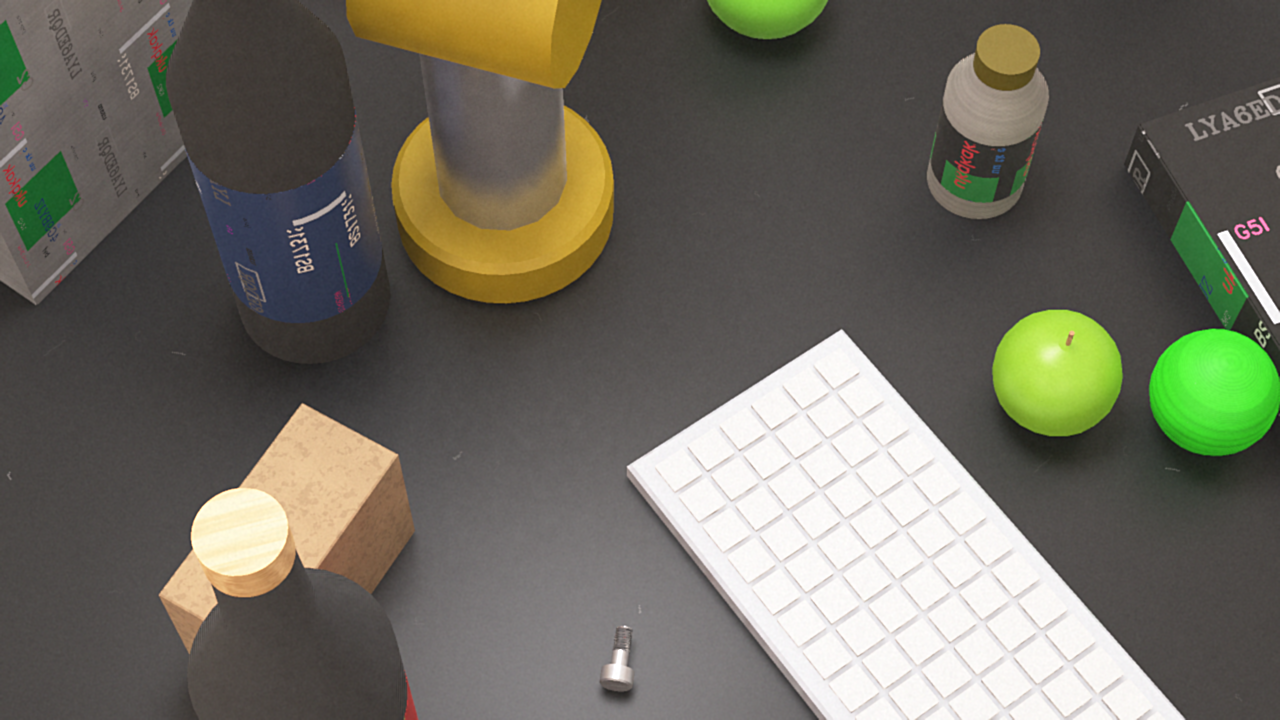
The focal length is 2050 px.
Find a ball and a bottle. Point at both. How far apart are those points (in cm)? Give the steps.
Ball: pixel (1214, 392), depth: about 94.4 cm
Bottle: pixel (989, 125), depth: about 99.0 cm
Difference in the image plane: about 16.0 cm
Depth difference = 99.0 - 94.4 = 4.6 cm
Total distance = sqrt(difference in the image plane^2 + depth difference^2) = sqrt(16.0^2 + 4.6^2) = 16.6 cm
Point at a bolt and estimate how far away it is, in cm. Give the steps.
Position in the image: (618, 667)
Edge pixels: (615, 690), (624, 626)
Size in pixels = sqrt((624 - 615)^2 + (690 - 626)^2) = 65 px
Physical size: about 3.0 cm
Distance = focal length * physical size / size in pixels = 2050 * 3.0 / 65 = 94.6 cm
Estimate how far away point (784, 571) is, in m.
0.945
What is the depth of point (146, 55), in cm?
99.4
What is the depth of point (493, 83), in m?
0.907
